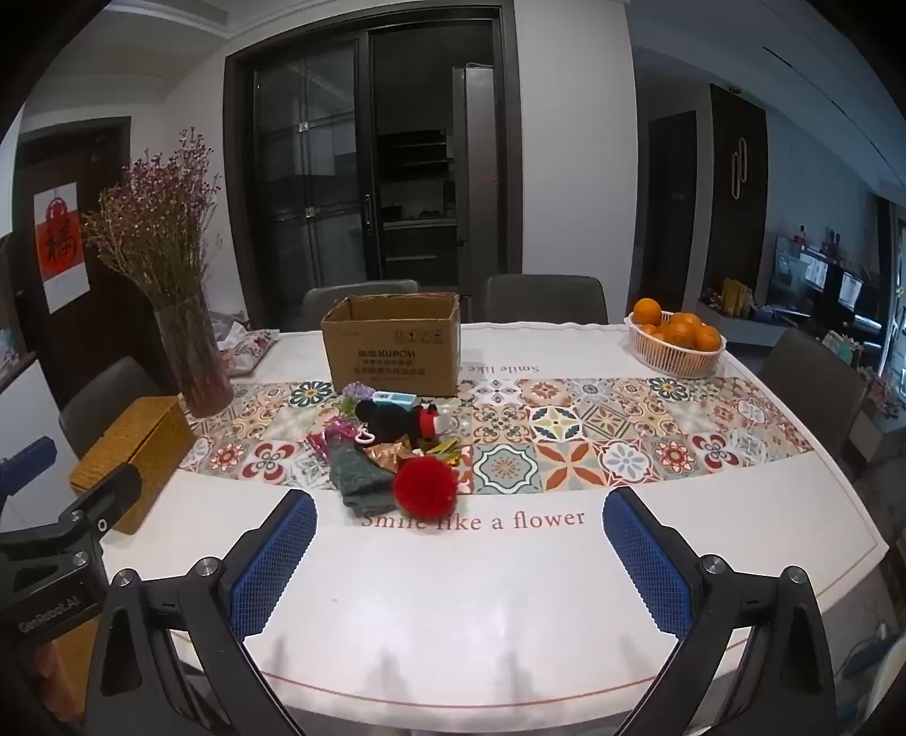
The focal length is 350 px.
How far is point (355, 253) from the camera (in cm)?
172.2
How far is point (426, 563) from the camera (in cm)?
35.4
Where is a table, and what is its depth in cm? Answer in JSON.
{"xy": [510, 617], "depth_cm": 29.4}
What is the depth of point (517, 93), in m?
1.16
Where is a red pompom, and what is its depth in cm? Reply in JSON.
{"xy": [425, 488], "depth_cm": 38.7}
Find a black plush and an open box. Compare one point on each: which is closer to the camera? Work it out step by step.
Black plush: at (397, 422), depth ≈ 48.7 cm
Open box: at (391, 345), depth ≈ 58.0 cm
Comparison: 48.7 < 58.0
Closer to the camera: black plush
